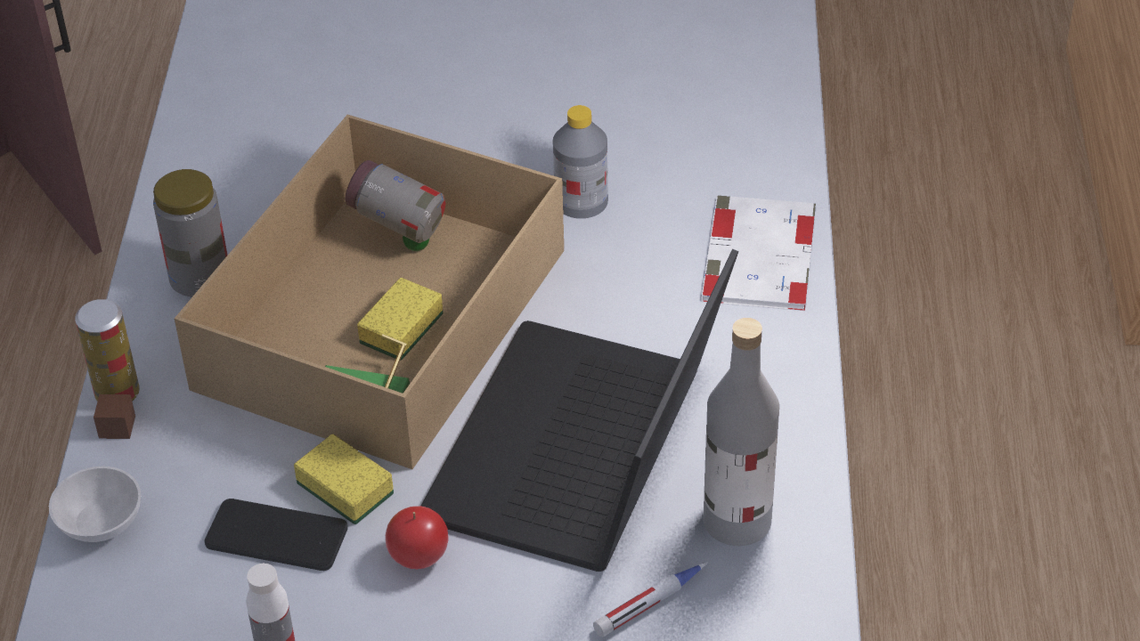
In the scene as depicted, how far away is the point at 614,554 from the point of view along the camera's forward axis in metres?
2.388

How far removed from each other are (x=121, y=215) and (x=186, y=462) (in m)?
1.389

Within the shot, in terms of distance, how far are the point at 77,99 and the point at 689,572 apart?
2.088 m

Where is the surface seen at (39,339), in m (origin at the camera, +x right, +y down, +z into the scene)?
(-0.872, 0.031, 3.585)

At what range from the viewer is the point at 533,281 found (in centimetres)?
266.3

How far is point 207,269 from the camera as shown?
2653 millimetres

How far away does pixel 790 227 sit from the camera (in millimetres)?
2739

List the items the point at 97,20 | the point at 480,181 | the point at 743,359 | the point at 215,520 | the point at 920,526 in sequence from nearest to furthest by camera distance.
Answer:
1. the point at 743,359
2. the point at 215,520
3. the point at 480,181
4. the point at 920,526
5. the point at 97,20

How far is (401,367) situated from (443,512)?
0.790 feet

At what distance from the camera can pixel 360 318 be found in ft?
8.701

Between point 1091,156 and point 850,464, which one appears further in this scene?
point 1091,156

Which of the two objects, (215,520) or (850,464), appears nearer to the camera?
(215,520)

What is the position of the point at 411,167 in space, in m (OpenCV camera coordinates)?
(-0.201, -0.193, 2.751)

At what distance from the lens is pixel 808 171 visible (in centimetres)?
283.1

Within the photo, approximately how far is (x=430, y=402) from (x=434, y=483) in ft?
0.305

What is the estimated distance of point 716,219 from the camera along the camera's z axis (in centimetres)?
275.2

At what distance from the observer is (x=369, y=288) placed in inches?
105.88
